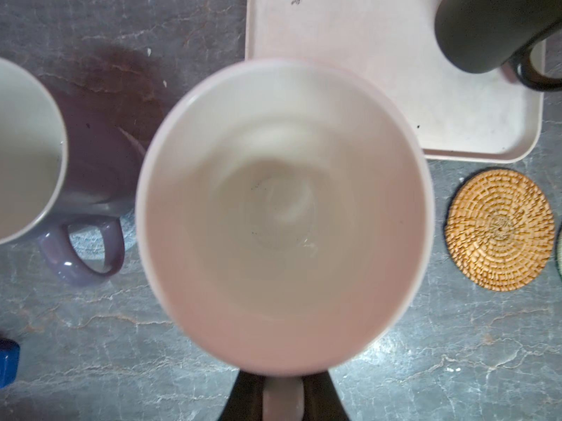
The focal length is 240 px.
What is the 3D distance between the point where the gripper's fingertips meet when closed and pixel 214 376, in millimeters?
160

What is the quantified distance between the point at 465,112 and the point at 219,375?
322mm

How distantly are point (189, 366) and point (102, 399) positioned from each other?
78 millimetres

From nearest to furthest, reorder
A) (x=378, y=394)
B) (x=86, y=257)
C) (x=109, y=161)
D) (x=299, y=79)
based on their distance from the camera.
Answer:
(x=299, y=79) → (x=109, y=161) → (x=86, y=257) → (x=378, y=394)

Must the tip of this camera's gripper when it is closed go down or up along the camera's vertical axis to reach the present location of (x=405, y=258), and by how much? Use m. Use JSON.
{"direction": "up", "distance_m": 0.037}

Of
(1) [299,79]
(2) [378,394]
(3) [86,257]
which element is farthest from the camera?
(2) [378,394]

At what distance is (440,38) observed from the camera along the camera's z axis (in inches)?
8.52

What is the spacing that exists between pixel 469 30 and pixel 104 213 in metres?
0.31

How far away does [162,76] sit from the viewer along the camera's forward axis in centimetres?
20.9

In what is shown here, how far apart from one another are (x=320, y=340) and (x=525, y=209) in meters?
0.27

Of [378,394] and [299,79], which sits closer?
[299,79]

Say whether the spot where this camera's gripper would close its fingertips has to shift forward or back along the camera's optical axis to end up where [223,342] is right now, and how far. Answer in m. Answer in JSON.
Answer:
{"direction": "back", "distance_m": 0.028}

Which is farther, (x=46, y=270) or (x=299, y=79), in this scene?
(x=46, y=270)

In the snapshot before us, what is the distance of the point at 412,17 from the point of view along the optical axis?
219mm

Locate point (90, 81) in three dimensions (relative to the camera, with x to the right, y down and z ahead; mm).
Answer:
(-165, -105, 206)

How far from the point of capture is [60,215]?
0.12 metres

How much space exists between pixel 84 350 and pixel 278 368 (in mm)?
234

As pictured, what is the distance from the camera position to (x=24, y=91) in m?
0.13

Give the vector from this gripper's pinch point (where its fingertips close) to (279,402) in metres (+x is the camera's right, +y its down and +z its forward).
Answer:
(0.000, -0.003, -0.032)

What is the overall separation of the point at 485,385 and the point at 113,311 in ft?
1.15

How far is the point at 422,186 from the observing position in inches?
2.60

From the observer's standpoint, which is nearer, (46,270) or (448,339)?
(46,270)

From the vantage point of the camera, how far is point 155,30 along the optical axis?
20.8cm

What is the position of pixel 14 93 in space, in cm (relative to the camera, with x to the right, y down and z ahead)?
(-15.0, -6.2, 13.3)

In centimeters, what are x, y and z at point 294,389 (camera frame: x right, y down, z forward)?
(0.4, 4.6, 6.6)

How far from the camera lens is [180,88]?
0.21 m

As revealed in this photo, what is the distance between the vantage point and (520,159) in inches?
9.01
